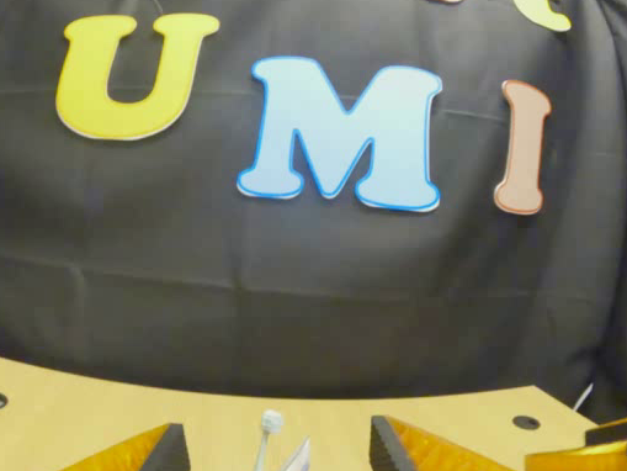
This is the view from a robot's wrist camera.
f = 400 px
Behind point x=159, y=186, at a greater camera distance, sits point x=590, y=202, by 109 mm.
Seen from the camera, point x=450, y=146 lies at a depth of 775 mm.
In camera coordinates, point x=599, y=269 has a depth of 819 mm.
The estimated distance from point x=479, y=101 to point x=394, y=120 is 224 mm.
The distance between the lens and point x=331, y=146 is 750 mm.
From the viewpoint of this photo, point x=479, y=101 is 786 mm away.
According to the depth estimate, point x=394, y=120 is 763 mm from the camera.
